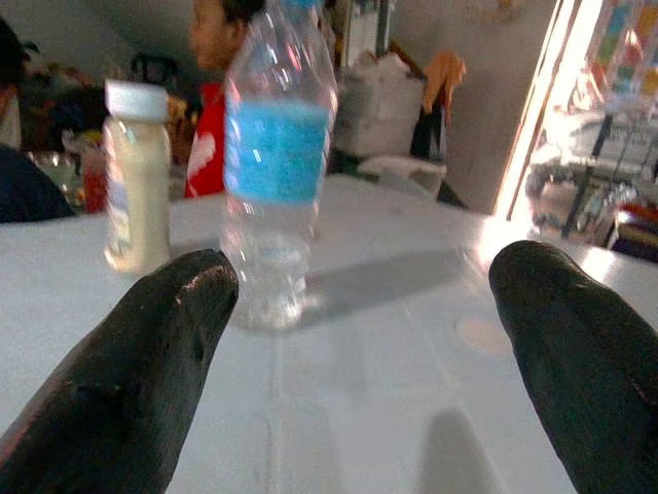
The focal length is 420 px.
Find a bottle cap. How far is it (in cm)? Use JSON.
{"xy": [129, 100], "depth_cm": 27.3}
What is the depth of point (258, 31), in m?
0.216
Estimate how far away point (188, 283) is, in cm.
7.6
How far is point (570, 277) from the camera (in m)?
0.079
